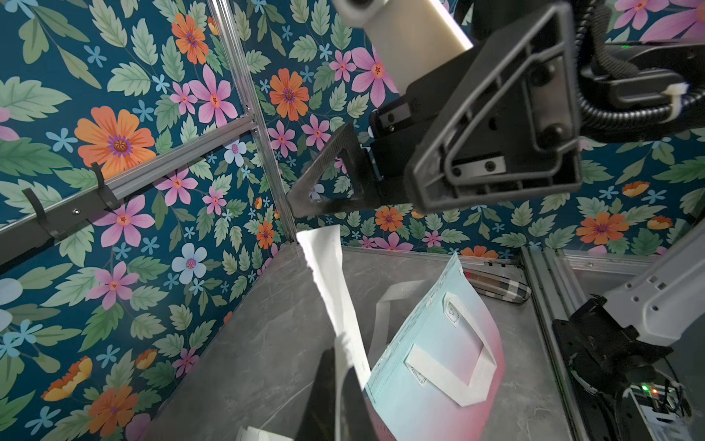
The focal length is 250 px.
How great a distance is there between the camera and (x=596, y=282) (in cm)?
57.6

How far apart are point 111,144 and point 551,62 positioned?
1.945ft

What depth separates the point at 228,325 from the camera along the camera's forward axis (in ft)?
2.141

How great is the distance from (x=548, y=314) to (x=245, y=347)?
68.9 centimetres

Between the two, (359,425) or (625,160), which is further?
(625,160)

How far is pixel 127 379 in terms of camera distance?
0.475 metres

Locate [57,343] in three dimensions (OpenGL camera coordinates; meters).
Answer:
(-0.441, -0.176, -0.383)

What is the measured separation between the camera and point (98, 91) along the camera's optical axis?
0.410 metres

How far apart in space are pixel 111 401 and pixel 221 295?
0.884 ft

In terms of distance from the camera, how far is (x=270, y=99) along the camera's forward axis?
707 millimetres

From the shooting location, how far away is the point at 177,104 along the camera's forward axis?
21.26 inches

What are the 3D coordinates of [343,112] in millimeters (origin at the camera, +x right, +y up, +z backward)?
(7, 274, -656)

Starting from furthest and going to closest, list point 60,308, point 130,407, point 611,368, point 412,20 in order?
1. point 130,407
2. point 60,308
3. point 611,368
4. point 412,20

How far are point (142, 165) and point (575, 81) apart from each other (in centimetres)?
58.8

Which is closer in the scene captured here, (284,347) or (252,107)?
(284,347)

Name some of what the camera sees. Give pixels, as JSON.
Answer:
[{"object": "strip", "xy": [329, 282]}]

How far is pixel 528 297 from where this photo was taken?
0.564m

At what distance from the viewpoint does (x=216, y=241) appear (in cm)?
64.9
